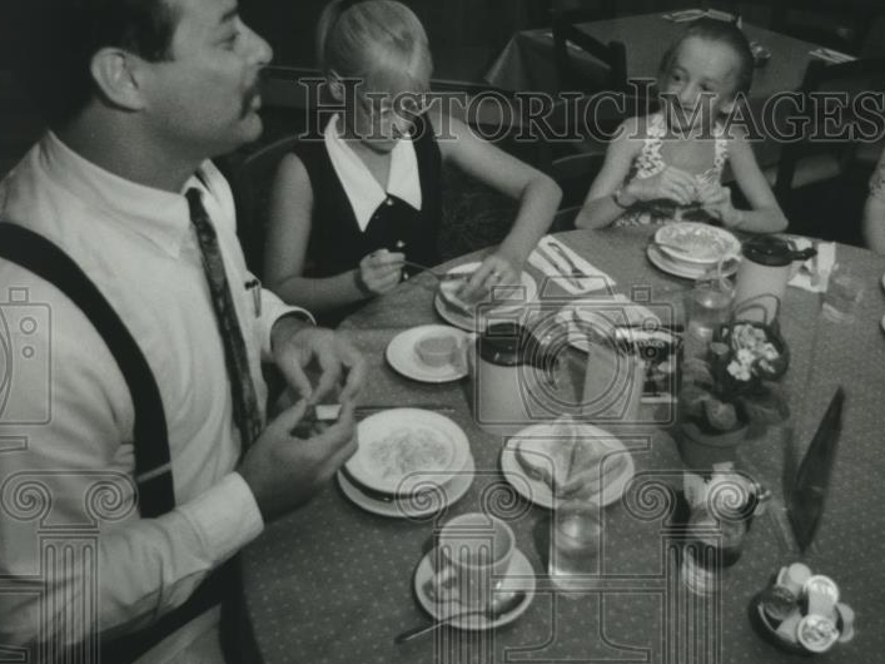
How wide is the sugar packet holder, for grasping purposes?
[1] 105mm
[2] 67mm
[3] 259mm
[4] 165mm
1
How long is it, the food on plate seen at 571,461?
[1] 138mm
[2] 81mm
1
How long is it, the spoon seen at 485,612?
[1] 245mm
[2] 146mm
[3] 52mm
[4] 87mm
2
